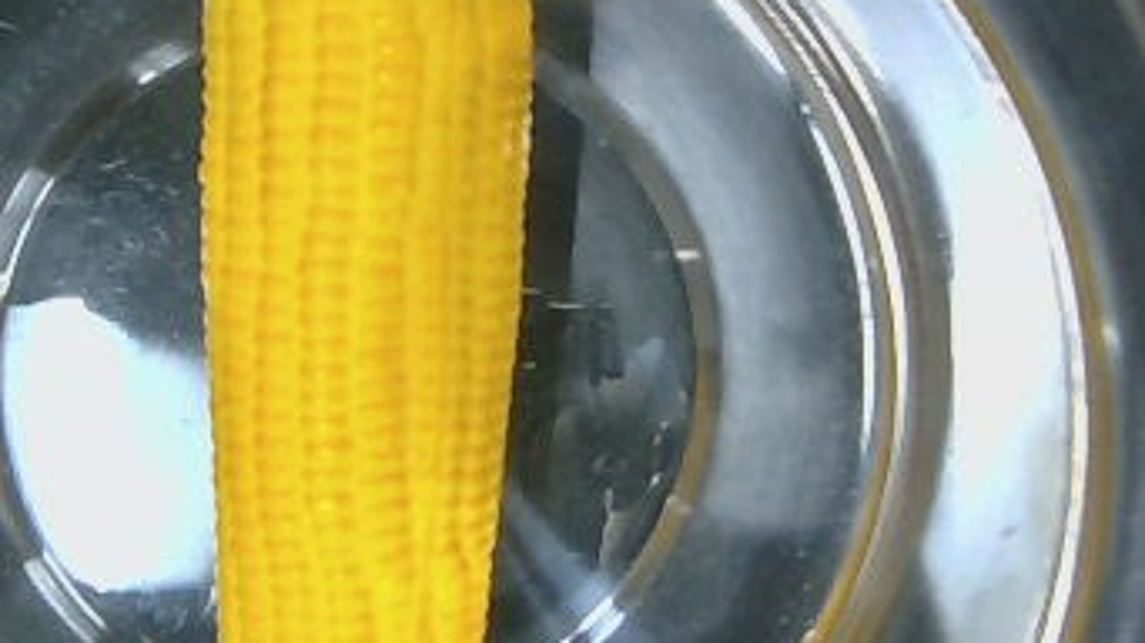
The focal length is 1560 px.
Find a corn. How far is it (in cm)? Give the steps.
Pixel: (369, 383)
Opposite edges: (205, 340), (516, 346)
Size in pixels = sqrt((516 - 205)^2 + (346 - 340)^2) = 311 px
True size: about 4.6 cm
Depth = focal length * true size / size in pixels = 1560 * 4.6 / 311 = 23.1 cm
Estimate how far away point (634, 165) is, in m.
0.282
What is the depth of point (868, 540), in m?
0.258
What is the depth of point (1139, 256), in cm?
19.3
